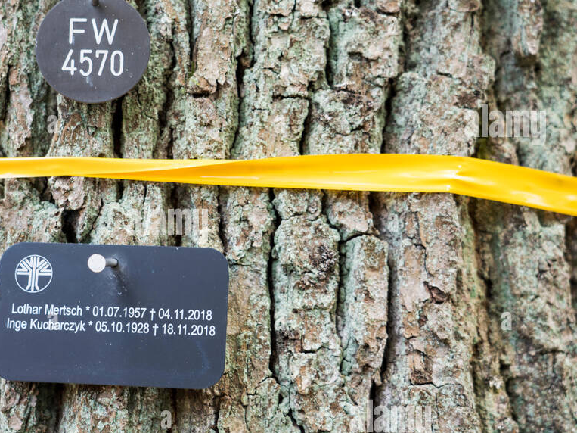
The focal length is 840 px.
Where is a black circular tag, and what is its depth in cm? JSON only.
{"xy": [92, 48], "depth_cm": 36.2}
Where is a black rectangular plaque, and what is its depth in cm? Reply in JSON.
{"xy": [110, 314], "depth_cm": 36.0}
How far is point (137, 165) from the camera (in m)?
0.37
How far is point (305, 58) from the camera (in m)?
0.37
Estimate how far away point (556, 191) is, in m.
0.39
